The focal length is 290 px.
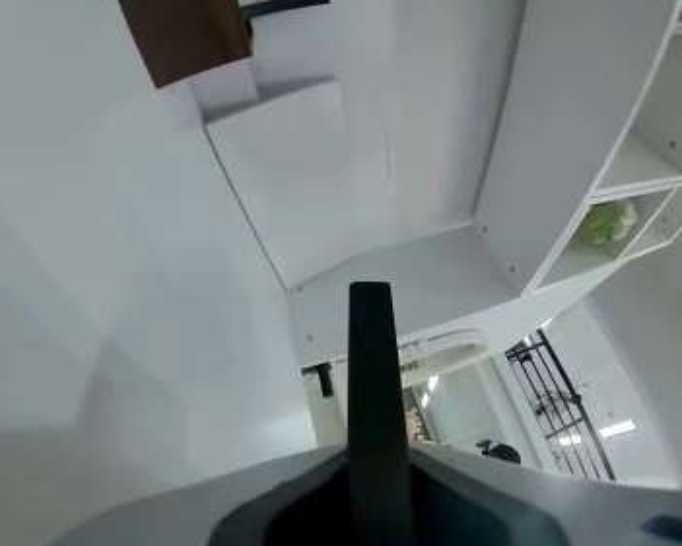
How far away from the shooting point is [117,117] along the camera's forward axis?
173mm

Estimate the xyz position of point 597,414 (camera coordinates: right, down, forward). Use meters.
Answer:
(4.054, 2.238, 3.345)

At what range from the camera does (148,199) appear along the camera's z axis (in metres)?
0.20

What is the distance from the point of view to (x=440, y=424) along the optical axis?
4.92 metres

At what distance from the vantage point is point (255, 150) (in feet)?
1.38

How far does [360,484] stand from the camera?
0.268ft

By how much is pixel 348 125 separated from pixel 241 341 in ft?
1.21

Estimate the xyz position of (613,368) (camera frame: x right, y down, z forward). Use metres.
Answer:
(4.296, 1.475, 3.386)

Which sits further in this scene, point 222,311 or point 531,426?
point 531,426

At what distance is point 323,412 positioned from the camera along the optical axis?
1.09 m

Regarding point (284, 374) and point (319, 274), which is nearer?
point (284, 374)

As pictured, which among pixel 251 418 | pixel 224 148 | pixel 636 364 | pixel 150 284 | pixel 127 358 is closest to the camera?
pixel 127 358

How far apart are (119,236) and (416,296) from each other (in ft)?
1.84

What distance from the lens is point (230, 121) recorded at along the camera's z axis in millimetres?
373

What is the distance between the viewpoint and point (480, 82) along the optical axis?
43.6cm

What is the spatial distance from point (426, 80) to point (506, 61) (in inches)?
6.10

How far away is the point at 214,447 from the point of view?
0.19 meters

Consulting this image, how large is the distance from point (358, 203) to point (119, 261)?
484 millimetres

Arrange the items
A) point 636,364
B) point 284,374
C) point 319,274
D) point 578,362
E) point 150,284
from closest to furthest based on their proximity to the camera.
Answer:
1. point 150,284
2. point 284,374
3. point 319,274
4. point 636,364
5. point 578,362

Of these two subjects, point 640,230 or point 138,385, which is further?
point 640,230

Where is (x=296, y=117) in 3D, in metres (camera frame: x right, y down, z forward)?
(-0.069, -0.231, 0.412)

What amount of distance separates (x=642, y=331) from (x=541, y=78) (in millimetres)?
5046

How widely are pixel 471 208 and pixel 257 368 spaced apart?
2.023ft
